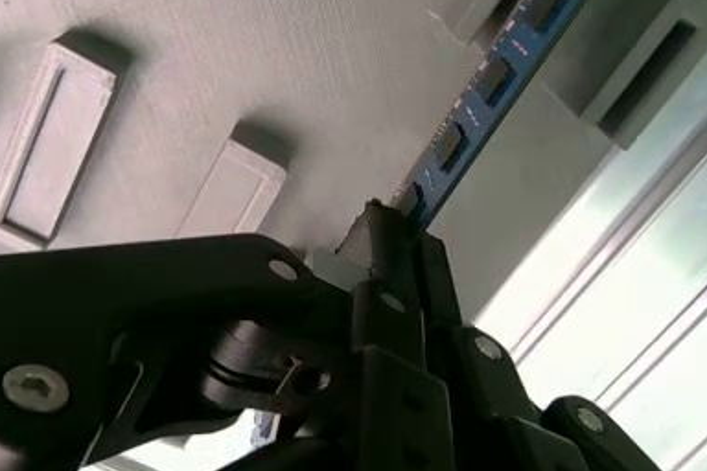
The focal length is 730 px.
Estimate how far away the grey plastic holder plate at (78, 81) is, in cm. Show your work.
Physical size ≈ 1.8 cm
Opposite edges: (19, 129), (91, 156)
Size in the image = √((91 − 19)² + (156 − 129)²) = 77 px
Depth = focal length × physical size ÷ size in the image = 730 × 1.8 ÷ 77 = 17.1 cm
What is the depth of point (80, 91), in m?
0.179
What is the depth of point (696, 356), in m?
0.237
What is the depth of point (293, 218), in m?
0.207
